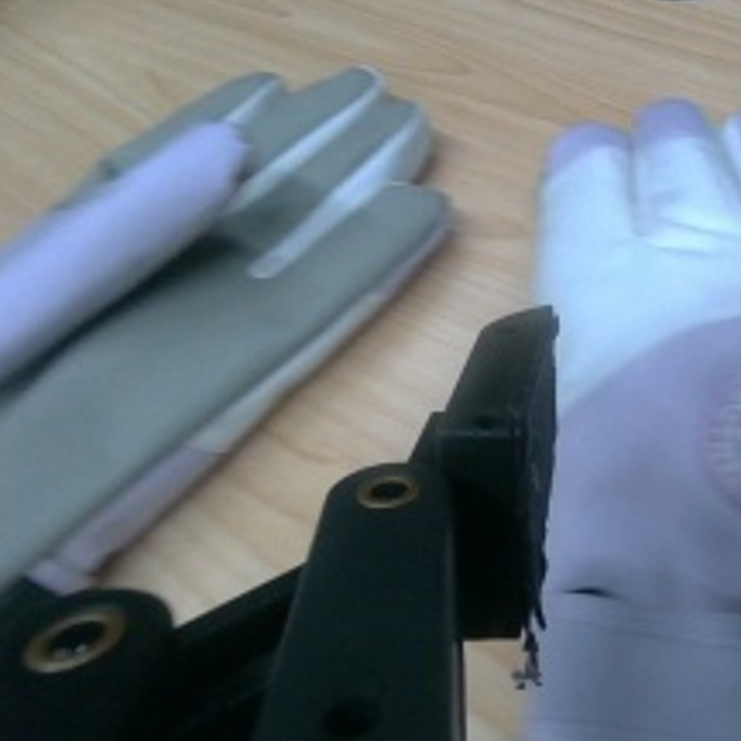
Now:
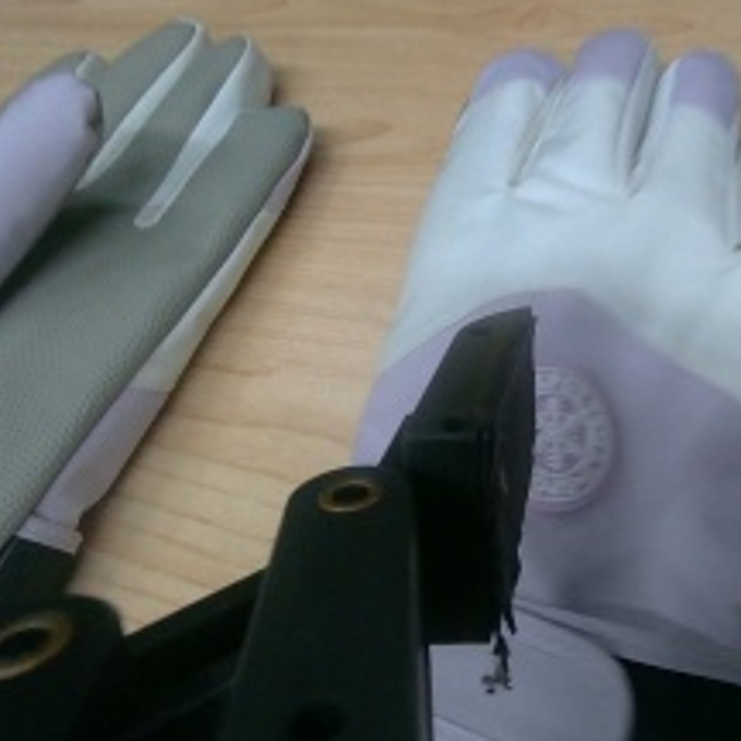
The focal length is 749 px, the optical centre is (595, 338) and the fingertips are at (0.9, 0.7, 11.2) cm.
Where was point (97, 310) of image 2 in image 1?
[187, 354]
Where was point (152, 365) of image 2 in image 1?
[217, 425]
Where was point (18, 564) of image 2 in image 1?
[20, 603]
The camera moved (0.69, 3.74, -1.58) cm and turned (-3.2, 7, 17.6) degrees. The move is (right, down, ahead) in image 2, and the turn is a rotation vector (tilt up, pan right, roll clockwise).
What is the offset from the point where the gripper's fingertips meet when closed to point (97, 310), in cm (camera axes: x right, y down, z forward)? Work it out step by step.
Match in image 1: (187, 354)
Lens distortion: small
Corrected for the turn = (187, 354) rotated by (3.2, -7, -17.6) degrees = (83, 459)
Shift in y = 459 - 310 = 149 px
Pixels from centre = 459 - 338 = 121 px
Depth = (focal length × move down - pixels from centre × move ahead) / shift = (749 × 3.74 - 121 × (-1.58)) / 149 = (2801.26 - (-191.18)) / 149 = 2992.44 / 149 = 20.1 cm
Right of the camera = (x - centre x) × depth / focal length = (97 - 595) × 20.1 / 749 = -13.4 cm
Down from the camera = (y - centre y) × depth / focal length = (310 - 338) × 20.1 / 749 = -0.8 cm
Offset = (right, down, depth) - fingertips = (-13.4, -0.8, 20.1) - (0.9, 0.7, 11.2) = (-14.3, -1.5, 8.9) cm
Between the fingers? no
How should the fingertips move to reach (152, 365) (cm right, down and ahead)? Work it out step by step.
Match in image 1: (217, 425)
Lens distortion: small
Corrected for the turn = (217, 425) rotated by (3.2, -7, -17.6) degrees = (142, 519)
Shift in y = 519 - 365 = 154 px
Pixels from centre = 519 - 338 = 181 px
Depth = (focal length × move down - pixels from centre × move ahead) / shift = (749 × 3.74 - 181 × (-1.58)) / 154 = (2801.26 - (-285.98)) / 154 = 3087.24 / 154 = 20.0 cm
Right of the camera = (x - centre x) × depth / focal length = (152 - 595) × 20.0 / 749 = -11.8 cm
Down from the camera = (y - centre y) × depth / focal length = (365 - 338) × 20.0 / 749 = 0.7 cm
Offset = (right, down, depth) - fingertips = (-11.8, 0.7, 20.0) - (0.9, 0.7, 11.2) = (-12.7, 0.0, 8.8) cm
Between the fingers? no
